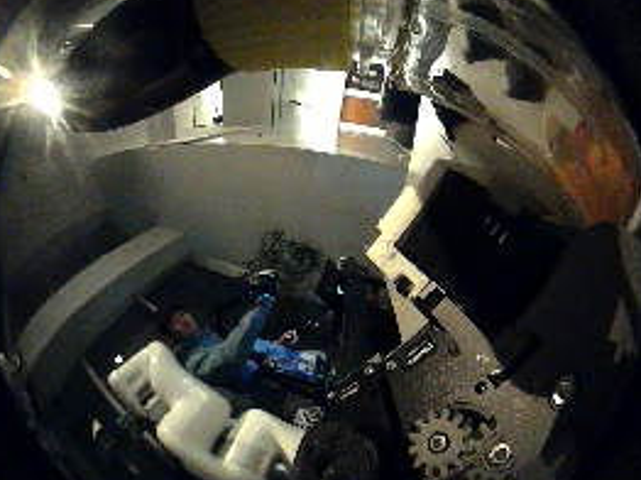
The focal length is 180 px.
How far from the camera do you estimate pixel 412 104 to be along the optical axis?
160.6 centimetres

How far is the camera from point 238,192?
210.6 centimetres

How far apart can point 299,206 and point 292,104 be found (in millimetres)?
3869

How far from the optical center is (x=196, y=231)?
261.9 cm

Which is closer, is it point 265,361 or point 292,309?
point 265,361

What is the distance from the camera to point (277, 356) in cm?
81.8

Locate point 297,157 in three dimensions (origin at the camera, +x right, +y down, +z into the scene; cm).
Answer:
(-23.0, -82.4, 176.7)

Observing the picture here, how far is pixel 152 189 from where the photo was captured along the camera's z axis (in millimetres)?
2484

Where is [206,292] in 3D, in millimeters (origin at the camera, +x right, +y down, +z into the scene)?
(-1710, 776, 2434)

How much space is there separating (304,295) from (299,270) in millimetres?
432

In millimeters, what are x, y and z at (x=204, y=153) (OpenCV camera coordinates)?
(-1459, -1120, 1976)

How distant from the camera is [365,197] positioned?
1786mm

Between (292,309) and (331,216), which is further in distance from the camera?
(292,309)

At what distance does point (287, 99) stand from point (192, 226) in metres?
3.78

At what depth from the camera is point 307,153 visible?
5.656 feet

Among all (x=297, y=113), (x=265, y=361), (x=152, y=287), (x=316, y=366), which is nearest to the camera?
(x=265, y=361)

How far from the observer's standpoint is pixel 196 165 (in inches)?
81.82

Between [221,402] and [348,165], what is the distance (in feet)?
5.99

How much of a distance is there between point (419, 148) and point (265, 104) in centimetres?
401.1

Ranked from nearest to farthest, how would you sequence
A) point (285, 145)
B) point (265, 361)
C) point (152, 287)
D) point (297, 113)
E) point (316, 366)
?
point (265, 361), point (316, 366), point (285, 145), point (152, 287), point (297, 113)

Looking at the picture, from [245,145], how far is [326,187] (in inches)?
39.95

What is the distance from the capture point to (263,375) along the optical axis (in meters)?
0.72
